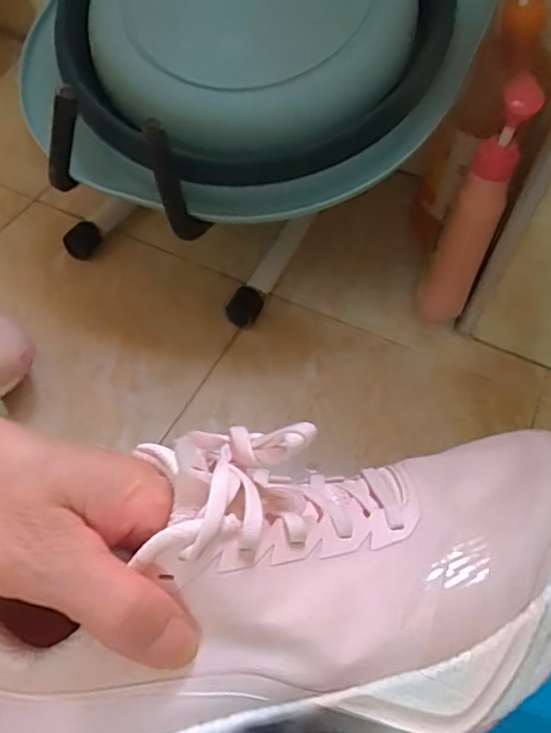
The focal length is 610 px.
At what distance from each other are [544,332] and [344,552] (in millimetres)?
473

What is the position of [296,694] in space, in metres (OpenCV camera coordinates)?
(0.007, 0.108, 0.191)

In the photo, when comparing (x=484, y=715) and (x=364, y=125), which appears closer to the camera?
(x=484, y=715)

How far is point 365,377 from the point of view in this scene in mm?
594

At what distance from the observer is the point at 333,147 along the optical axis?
1.630ft

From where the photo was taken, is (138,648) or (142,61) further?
(142,61)

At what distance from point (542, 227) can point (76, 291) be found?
442 mm

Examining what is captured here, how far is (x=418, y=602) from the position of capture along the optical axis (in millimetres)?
198

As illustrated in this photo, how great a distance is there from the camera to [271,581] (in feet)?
0.629

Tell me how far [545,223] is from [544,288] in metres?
0.073

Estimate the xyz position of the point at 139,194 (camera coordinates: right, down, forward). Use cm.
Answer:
(-11.4, -14.2, 51.7)

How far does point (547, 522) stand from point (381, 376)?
384 mm

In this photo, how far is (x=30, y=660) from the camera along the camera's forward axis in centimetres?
17.8

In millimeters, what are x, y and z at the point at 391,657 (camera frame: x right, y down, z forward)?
(38, 96, 193)

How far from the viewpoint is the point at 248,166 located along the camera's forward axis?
1.627 ft

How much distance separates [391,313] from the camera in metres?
0.653

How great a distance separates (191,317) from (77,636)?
464 mm

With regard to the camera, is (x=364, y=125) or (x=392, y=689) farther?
(x=364, y=125)

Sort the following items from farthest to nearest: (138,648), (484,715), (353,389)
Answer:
(353,389), (484,715), (138,648)

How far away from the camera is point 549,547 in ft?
0.701

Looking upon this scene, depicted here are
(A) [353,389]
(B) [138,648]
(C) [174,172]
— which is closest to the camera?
(B) [138,648]

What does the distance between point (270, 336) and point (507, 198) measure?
0.811 feet

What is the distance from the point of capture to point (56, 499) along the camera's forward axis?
0.175 meters
